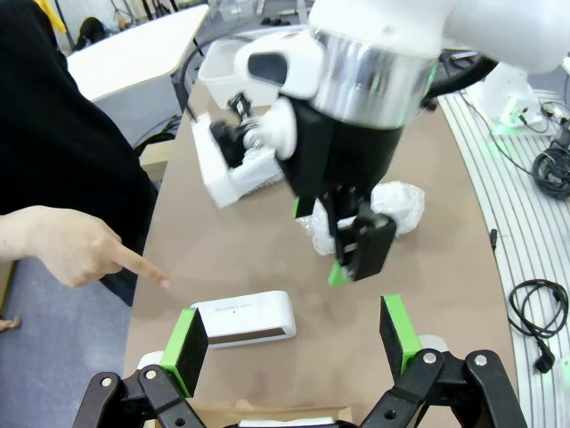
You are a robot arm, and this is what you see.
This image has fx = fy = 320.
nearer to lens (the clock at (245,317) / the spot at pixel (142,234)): clock at (245,317)
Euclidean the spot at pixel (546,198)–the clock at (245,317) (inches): 29
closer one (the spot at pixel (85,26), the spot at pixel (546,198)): spot at pixel (546,198)
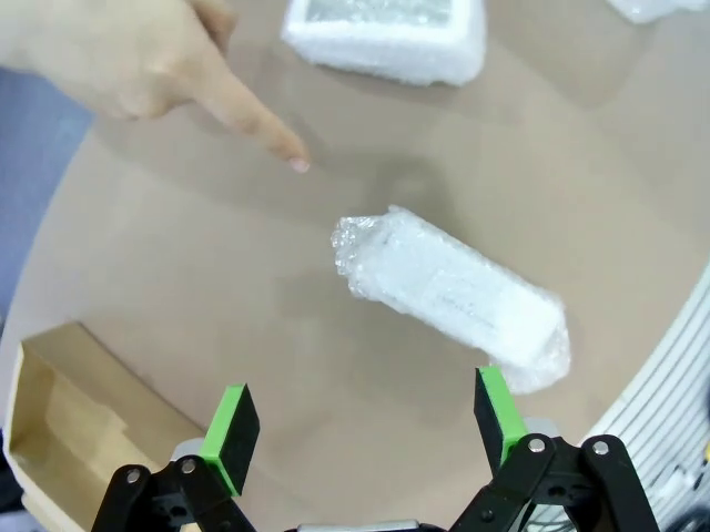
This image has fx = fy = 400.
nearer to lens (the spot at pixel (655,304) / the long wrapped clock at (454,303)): long wrapped clock at (454,303)
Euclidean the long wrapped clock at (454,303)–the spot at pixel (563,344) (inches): 3
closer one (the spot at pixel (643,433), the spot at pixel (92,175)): spot at pixel (92,175)
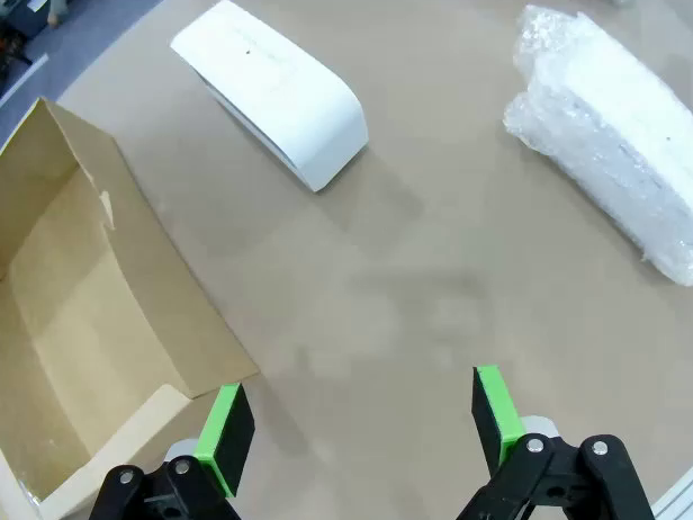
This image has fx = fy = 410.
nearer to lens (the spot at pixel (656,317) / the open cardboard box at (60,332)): spot at pixel (656,317)
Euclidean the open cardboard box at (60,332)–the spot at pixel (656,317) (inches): 18
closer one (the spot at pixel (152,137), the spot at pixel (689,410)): spot at pixel (689,410)
